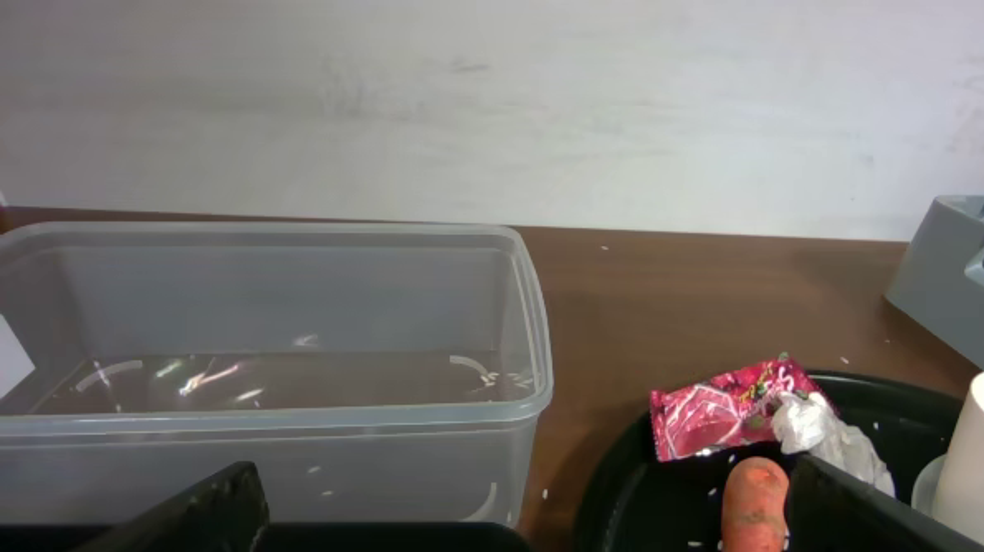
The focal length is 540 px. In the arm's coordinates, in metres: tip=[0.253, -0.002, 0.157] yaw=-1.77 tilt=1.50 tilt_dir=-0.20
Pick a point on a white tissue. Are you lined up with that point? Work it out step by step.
White tissue: at (811, 430)
Going straight down, the gripper lands: below the image
Gap right in the image ≈ 0.177 m
Gap up in the image ≈ 0.173 m
Image right, in the arm's axes = (cos(yaw), sin(yaw)) = (cos(-1.77), sin(-1.77)) = (-0.198, -0.980)
Image up, in the arm's axes = (-sin(yaw), cos(yaw)) = (0.980, -0.198)
Move = gap right × image right + gap up × image up = 0.177 × (-0.198, -0.980) + 0.173 × (0.980, -0.198) = (0.134, -0.208) m
New position = tip + move = (0.253, -0.002) + (0.134, -0.208) = (0.387, -0.210) m
Length of the move = √(0.134² + (-0.208)²) = 0.247 m
Lined up (within 0.02 m)? 0.247 ≥ 0.02, so no
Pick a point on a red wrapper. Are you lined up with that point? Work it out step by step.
Red wrapper: at (711, 415)
Going straight down, the gripper lands: below the image
Gap right in the image ≈ 0.124 m
Gap up in the image ≈ 0.191 m
Image right, in the arm's axes = (cos(yaw), sin(yaw)) = (cos(-1.77), sin(-1.77)) = (-0.198, -0.980)
Image up, in the arm's axes = (-sin(yaw), cos(yaw)) = (0.980, -0.198)
Move = gap right × image right + gap up × image up = 0.124 × (-0.198, -0.980) + 0.191 × (0.980, -0.198) = (0.163, -0.159) m
New position = tip + move = (0.253, -0.002) + (0.163, -0.159) = (0.416, -0.161) m
Length of the move = √(0.163² + (-0.159)²) = 0.228 m
Lined up (within 0.02 m)? 0.228 ≥ 0.02, so no
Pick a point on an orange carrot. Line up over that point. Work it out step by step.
Orange carrot: at (754, 493)
Going straight down, the gripper lands: below the image
Gap right in the image ≈ 0.124 m
Gap up in the image ≈ 0.121 m
Image right, in the arm's axes = (cos(yaw), sin(yaw)) = (cos(-1.77), sin(-1.77)) = (-0.198, -0.980)
Image up, in the arm's axes = (-sin(yaw), cos(yaw)) = (0.980, -0.198)
Move = gap right × image right + gap up × image up = 0.124 × (-0.198, -0.980) + 0.121 × (0.980, -0.198) = (0.094, -0.145) m
New position = tip + move = (0.253, -0.002) + (0.094, -0.145) = (0.347, -0.147) m
Length of the move = √(0.094² + (-0.145)²) = 0.173 m
Already lined up (within 0.02 m)? 0.173 ≥ 0.02, so no
